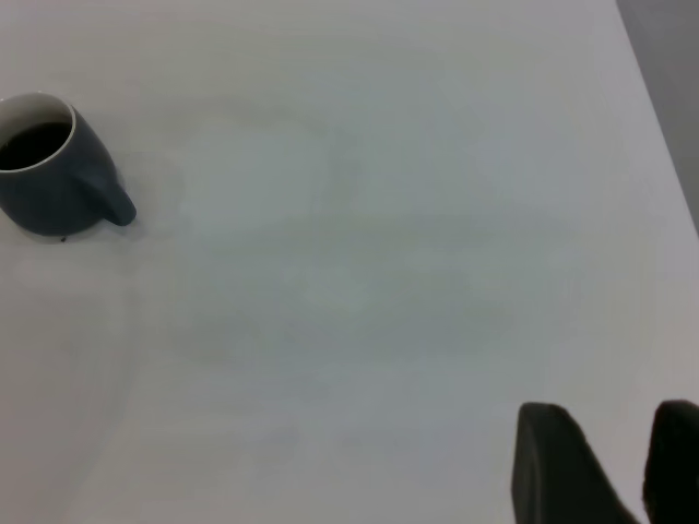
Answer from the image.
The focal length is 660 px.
Range to the point at x=111, y=211? Report lengths in inches. Round it.
Answer:
21 inches.
depth of the point at x=360, y=157
Report lengths in inches. Round it.
Answer:
23 inches.
Let me know the depth of the point at x=429, y=22. Report lengths in inches. Round it.
Answer:
26 inches.
Tell me the distance between the camera and the point at x=519, y=403. Report lengths in inches. Round it.
Answer:
19 inches.
